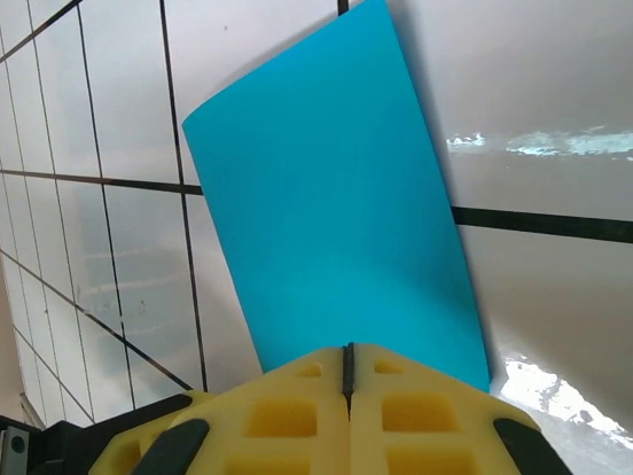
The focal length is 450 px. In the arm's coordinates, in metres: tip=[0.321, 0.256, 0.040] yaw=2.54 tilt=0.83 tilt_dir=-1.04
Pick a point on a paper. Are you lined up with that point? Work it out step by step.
Paper: at (328, 222)
Going straight down, the gripper lands at: (428, 329)
Offset right in the image ≈ -0.033 m
Offset up in the image ≈ 0.023 m
Image right, in the arm's axes = (cos(yaw), sin(yaw)) = (cos(2.54), sin(2.54)) = (-0.824, 0.566)
Image up, in the arm's axes = (-sin(yaw), cos(yaw)) = (-0.566, -0.824)
Move = offset right · image right + offset up · image up = -0.033 · (-0.824, 0.566) + 0.023 · (-0.566, -0.824) = (0.014, -0.038) m
Target = tip + move = (0.321, 0.256) + (0.014, -0.038) = (0.335, 0.218) m
Length of the move = √(0.014² + (-0.038)²) = 0.040 m
Lined up (within 0.02 m)? 0.040 ≥ 0.02, so no
